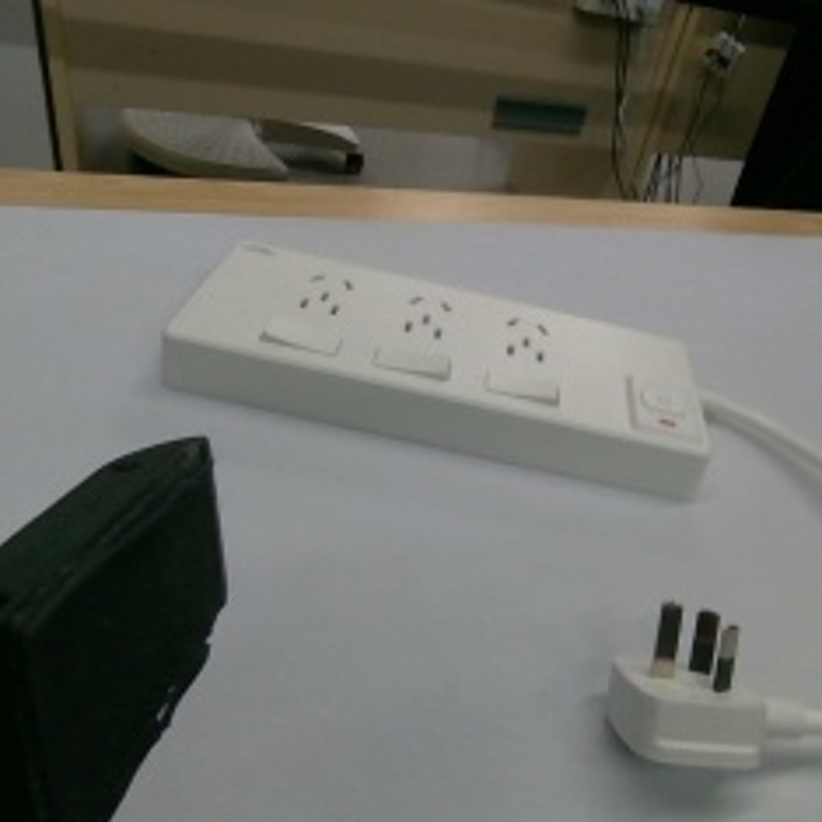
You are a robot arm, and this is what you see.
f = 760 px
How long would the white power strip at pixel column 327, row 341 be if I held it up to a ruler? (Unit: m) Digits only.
0.212

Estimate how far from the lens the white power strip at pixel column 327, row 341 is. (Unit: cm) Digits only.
29.4

